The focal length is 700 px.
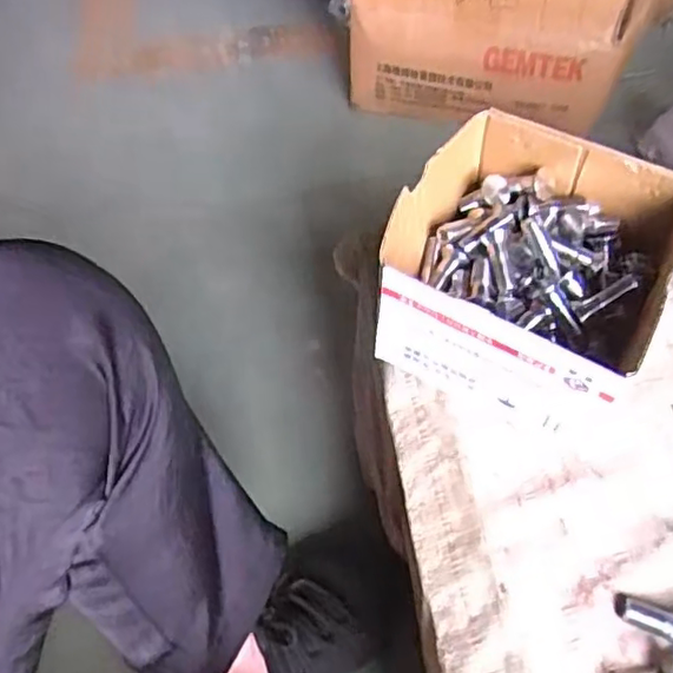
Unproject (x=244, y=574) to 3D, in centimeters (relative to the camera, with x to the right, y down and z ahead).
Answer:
(-6.2, 16.0, 48.0)

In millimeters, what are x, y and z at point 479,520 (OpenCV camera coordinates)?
(72, 93, 357)

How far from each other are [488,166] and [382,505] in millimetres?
279

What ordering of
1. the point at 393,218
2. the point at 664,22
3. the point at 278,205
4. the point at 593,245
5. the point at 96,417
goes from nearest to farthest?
the point at 96,417 < the point at 393,218 < the point at 593,245 < the point at 278,205 < the point at 664,22

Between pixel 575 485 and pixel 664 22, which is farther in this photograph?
pixel 664 22

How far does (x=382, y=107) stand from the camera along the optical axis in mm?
1028

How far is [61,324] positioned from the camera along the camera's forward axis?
32.1 centimetres

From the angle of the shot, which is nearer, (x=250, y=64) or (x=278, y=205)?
(x=278, y=205)

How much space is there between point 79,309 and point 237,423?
49.9cm

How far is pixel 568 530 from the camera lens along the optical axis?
1.171ft

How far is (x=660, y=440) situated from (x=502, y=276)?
0.409 ft

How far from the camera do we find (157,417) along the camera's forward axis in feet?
1.17

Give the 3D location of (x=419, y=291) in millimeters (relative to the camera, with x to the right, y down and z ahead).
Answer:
(41, -22, 345)

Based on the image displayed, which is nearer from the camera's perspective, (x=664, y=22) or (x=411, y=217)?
(x=411, y=217)

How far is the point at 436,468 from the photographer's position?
1.248 feet

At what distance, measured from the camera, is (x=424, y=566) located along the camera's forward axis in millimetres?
363

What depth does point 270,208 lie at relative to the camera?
0.99m

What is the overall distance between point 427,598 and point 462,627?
0.02 metres

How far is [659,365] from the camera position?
414mm

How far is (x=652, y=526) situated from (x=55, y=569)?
0.29 metres

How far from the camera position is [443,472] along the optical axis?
378mm

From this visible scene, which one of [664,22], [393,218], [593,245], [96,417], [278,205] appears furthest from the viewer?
[664,22]

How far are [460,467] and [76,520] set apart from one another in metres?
0.19
